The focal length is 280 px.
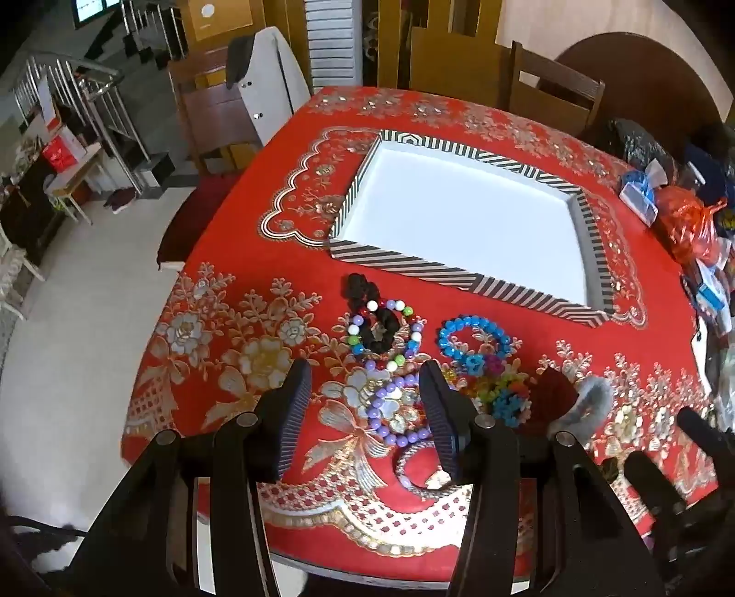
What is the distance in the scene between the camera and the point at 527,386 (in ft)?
0.76

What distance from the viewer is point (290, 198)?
0.35m

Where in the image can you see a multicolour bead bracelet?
(391,335)

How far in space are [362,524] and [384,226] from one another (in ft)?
0.99

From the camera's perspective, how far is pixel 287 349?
0.25 metres

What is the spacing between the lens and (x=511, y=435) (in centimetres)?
6.7

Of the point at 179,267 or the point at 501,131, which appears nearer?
the point at 501,131

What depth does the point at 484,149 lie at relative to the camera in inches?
16.28

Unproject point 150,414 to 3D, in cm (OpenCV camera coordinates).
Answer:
(-22.2, 11.9, 21.6)

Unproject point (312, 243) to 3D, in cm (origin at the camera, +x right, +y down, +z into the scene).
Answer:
(-5.8, -6.4, 31.0)

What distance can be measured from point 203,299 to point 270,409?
0.811ft

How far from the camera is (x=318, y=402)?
0.758 ft

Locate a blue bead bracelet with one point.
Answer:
(473, 338)

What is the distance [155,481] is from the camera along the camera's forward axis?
47mm

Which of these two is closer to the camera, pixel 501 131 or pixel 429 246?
pixel 429 246

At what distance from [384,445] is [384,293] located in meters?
0.14

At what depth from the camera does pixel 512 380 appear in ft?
0.74

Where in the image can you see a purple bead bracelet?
(391,416)

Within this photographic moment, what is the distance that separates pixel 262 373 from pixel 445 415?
0.20 meters

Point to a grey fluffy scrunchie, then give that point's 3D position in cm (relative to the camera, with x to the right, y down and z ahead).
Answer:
(593,400), at (21.0, 9.1, 18.4)

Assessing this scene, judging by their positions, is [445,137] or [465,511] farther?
[445,137]
